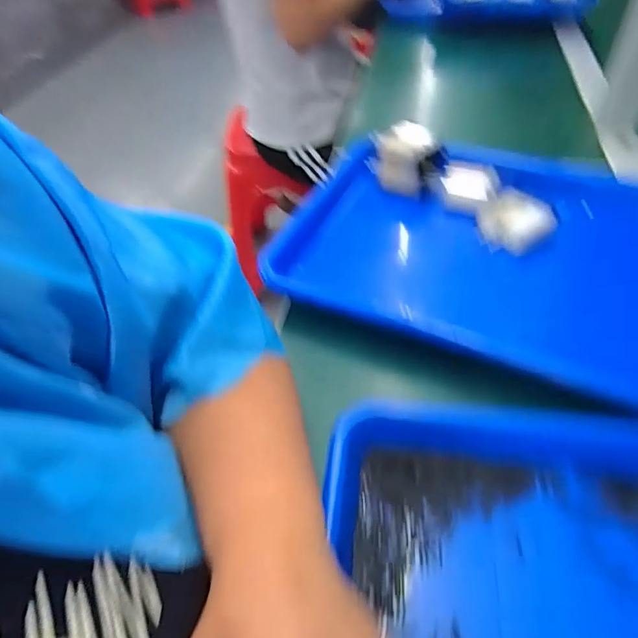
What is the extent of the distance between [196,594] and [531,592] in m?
0.169

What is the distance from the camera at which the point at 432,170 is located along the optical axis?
44.3 cm

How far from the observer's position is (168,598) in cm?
18.3

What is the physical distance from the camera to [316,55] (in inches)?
34.11

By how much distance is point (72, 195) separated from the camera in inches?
7.95

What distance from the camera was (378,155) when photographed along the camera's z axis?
1.546ft

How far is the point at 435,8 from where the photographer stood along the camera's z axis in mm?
815

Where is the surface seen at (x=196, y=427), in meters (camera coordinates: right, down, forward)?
(-0.063, 0.056, 0.239)

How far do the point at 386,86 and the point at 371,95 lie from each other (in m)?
0.039

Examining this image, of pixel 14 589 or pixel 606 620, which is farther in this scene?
pixel 606 620

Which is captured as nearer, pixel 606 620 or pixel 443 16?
pixel 606 620

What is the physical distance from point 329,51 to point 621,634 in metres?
0.942

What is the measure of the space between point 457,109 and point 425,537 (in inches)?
36.57

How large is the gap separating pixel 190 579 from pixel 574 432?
0.733 feet

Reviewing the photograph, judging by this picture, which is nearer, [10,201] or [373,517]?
[10,201]

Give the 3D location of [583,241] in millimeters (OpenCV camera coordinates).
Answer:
(255, -75, 450)

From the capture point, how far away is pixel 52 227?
0.186 meters

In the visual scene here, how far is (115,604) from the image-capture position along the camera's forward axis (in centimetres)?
16.7

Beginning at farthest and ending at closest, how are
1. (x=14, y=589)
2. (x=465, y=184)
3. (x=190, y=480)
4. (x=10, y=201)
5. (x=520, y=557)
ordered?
(x=465, y=184), (x=520, y=557), (x=190, y=480), (x=10, y=201), (x=14, y=589)

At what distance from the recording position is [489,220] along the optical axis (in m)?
0.414

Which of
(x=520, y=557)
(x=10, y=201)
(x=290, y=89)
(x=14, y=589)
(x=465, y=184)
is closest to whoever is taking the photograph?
(x=14, y=589)

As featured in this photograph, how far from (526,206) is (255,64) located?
769 millimetres

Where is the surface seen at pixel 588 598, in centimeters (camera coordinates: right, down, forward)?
(13.7, 14.2, 23.7)
